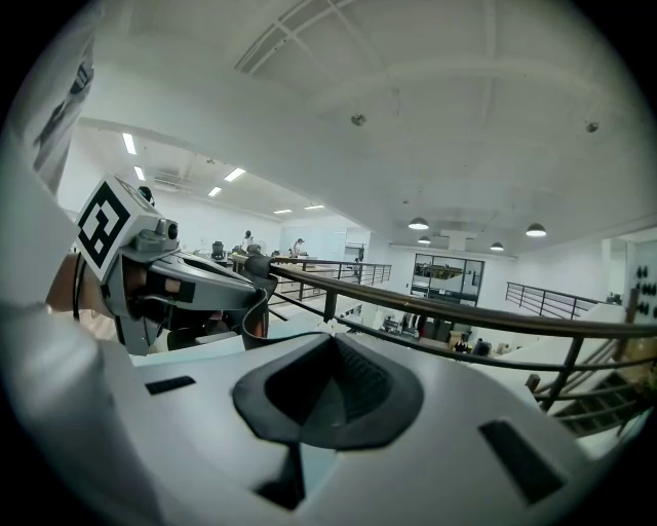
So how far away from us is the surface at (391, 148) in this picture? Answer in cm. 242.1 cm.
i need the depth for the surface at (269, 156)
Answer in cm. 181.3 cm.
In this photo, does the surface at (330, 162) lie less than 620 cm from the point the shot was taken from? Yep.
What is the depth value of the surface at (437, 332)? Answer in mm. 5192 mm.
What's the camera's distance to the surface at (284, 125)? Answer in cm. 175.7 cm.
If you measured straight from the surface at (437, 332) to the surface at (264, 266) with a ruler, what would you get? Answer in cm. 692.1 cm.
